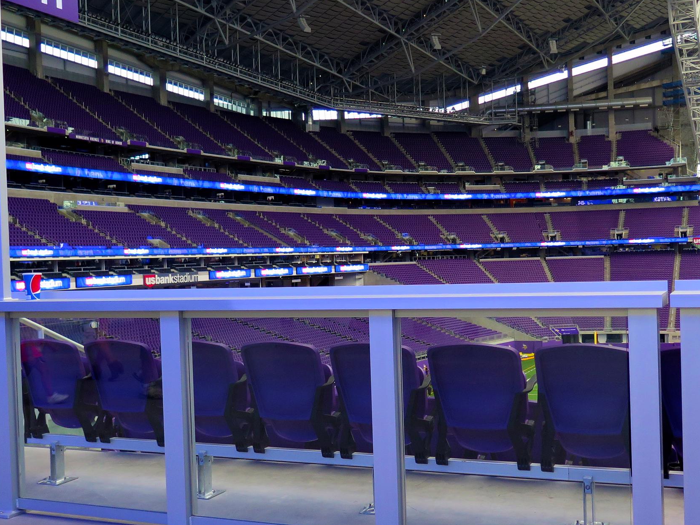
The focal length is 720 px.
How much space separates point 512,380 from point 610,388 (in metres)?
0.45

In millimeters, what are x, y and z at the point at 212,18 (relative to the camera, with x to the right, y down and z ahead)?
(-6041, -10753, 32179)

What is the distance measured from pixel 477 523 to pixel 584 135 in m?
51.1

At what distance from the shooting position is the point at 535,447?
3.26 m

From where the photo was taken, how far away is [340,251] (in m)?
40.5

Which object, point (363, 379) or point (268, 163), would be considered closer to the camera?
point (363, 379)

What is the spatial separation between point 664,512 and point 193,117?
38364mm

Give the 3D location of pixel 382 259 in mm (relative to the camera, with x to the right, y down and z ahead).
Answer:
(2116, -199, 46582)

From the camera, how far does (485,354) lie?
11.0ft

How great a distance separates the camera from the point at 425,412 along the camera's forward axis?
338cm

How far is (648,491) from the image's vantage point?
9.34 ft

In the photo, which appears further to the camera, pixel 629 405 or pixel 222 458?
pixel 222 458

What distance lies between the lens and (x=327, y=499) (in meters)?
3.50

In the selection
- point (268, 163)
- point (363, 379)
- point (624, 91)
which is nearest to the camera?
point (363, 379)

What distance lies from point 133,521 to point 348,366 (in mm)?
1434

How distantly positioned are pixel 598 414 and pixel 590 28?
134 feet

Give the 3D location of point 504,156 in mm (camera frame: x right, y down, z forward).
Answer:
(10875, -7445, 50704)

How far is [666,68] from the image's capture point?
47175 millimetres

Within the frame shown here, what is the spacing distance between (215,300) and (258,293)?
229 mm

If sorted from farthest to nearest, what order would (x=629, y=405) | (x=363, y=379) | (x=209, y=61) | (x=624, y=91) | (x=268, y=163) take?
(x=624, y=91)
(x=268, y=163)
(x=209, y=61)
(x=363, y=379)
(x=629, y=405)

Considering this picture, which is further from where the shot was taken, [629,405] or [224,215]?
[224,215]

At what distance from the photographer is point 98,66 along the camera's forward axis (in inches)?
1423

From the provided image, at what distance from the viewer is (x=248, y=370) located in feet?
12.4
